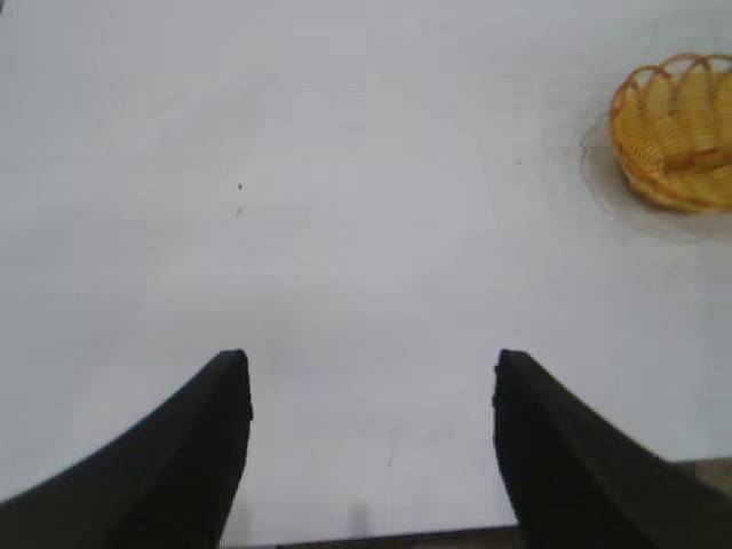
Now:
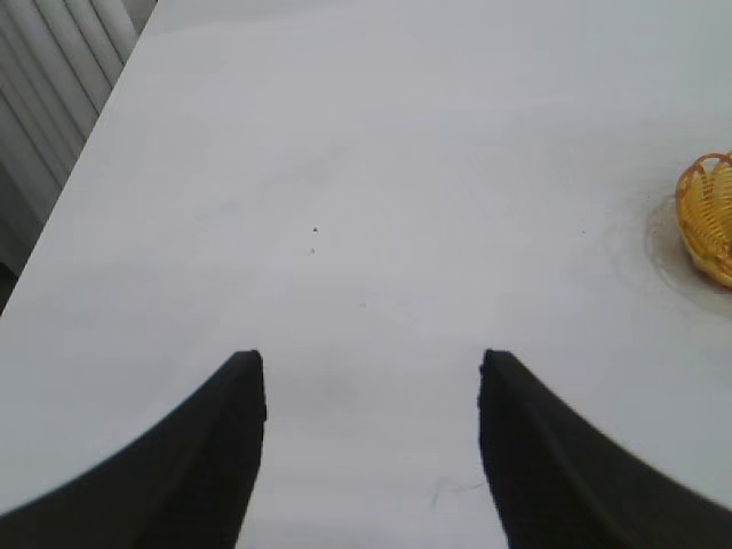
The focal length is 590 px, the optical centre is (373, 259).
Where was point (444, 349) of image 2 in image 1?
[390, 300]
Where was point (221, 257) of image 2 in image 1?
[140, 228]
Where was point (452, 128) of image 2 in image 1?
[376, 60]
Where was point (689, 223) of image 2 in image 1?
[624, 144]
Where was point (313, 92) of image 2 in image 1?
[221, 30]
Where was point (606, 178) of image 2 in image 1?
[539, 102]
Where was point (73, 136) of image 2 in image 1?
out of view
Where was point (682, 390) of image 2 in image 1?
[625, 314]
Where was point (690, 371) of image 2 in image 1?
[632, 294]
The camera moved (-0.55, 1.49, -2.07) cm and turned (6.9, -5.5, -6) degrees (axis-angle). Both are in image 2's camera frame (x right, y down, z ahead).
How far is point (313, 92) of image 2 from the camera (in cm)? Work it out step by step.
In image 1: (221, 30)
Lens distortion: small
With the camera's turn undone = (221, 30) rotated by (-6.9, 5.5, 6) degrees = (304, 101)
Disparity in x = 304 - 313 = -9 px, too small to triangulate
Depth by eye ≈ 53.1 cm
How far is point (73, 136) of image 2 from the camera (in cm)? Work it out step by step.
In image 1: out of view, so can't triangulate
Depth by eye ≈ 82.1 cm
